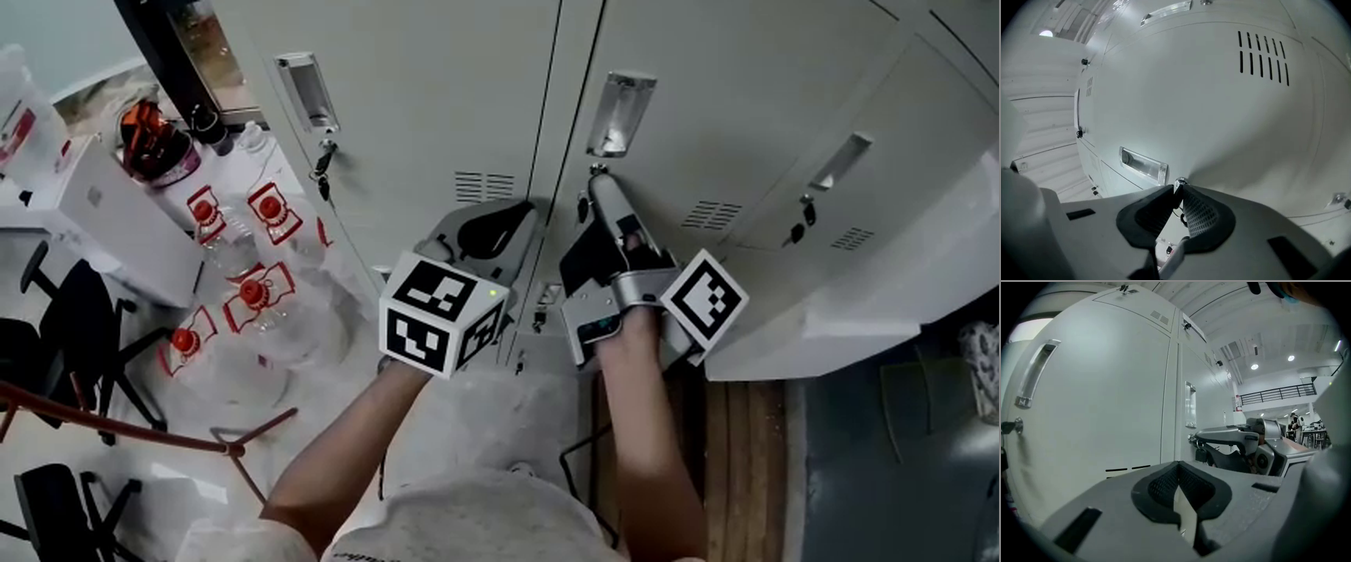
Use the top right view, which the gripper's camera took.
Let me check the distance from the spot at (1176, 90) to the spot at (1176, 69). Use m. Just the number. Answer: 0.029
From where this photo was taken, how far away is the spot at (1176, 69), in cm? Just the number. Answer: 9.5
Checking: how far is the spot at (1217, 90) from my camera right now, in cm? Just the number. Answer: 8.3
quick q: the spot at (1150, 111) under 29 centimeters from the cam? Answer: Yes
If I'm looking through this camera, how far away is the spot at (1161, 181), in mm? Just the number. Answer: 136
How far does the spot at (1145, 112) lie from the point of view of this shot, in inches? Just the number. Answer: 5.0
